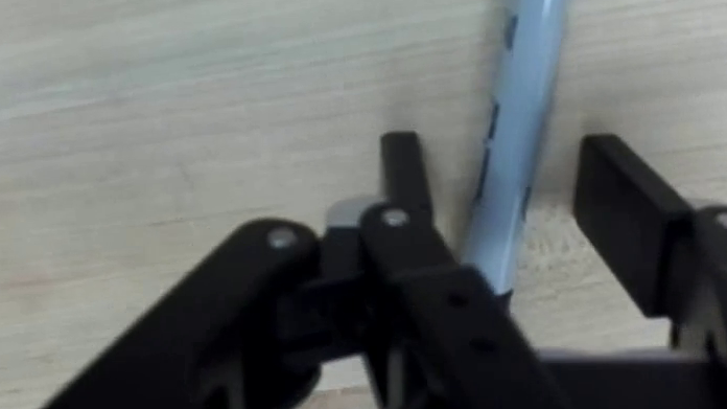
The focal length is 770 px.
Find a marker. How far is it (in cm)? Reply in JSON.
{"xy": [534, 26], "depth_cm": 15.2}
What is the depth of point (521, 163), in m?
0.16
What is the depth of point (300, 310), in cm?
11.4
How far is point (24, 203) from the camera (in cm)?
18.1
